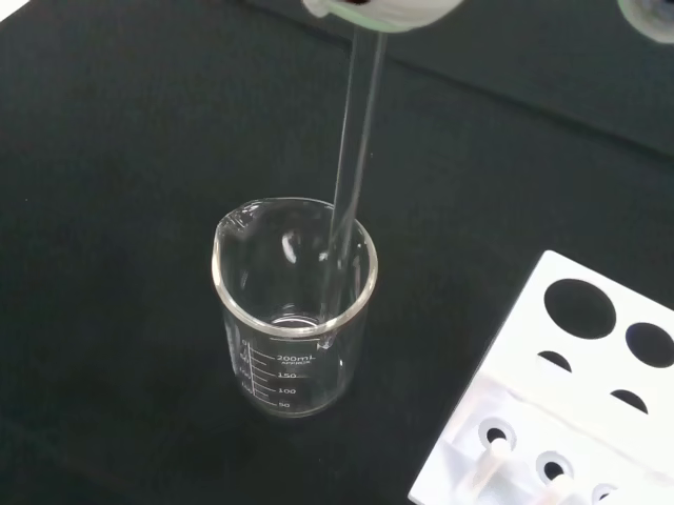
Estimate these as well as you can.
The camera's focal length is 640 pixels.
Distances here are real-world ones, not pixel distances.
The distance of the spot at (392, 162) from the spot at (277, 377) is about 199 millimeters.
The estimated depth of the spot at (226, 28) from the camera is 507 millimeters.
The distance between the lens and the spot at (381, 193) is 420 millimeters.
